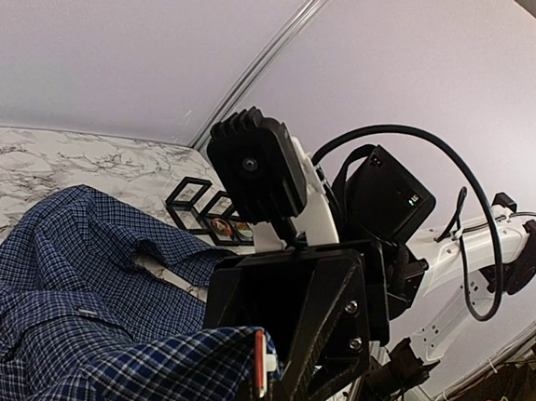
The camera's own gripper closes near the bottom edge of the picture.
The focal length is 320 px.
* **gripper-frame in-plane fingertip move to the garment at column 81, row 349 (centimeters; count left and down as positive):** 10.4, 4.0
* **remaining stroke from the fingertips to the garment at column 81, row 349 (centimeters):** 4.8
